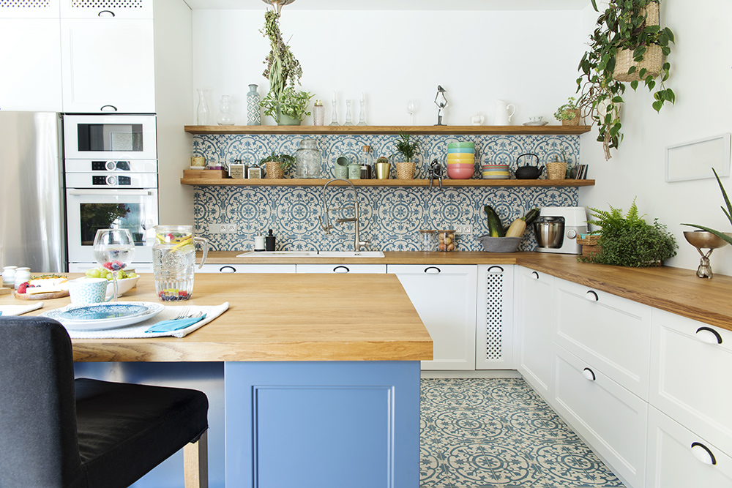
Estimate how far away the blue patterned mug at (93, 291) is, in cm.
122.1
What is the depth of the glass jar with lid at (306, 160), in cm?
343.0
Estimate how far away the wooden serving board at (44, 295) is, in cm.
137.5
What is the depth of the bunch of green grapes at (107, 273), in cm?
131.0
